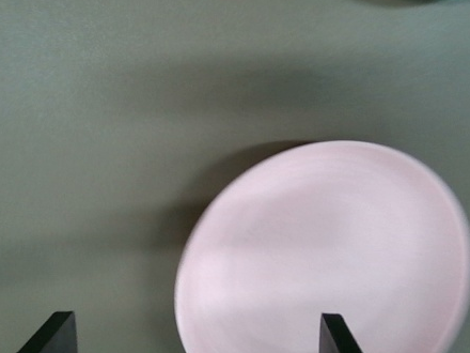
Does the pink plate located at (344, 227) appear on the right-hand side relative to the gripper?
Yes.
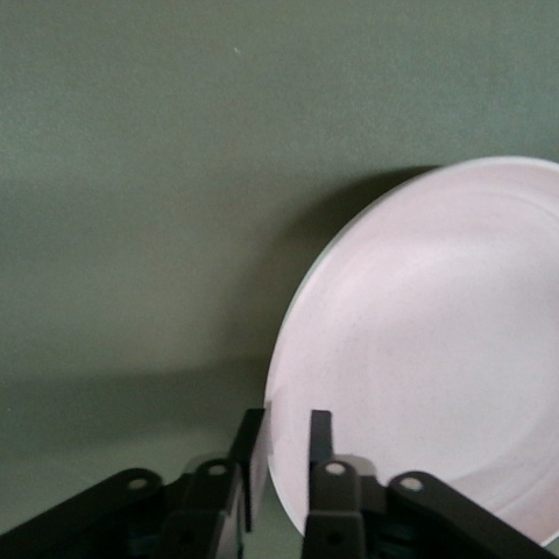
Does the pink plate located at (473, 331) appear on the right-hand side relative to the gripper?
Yes.
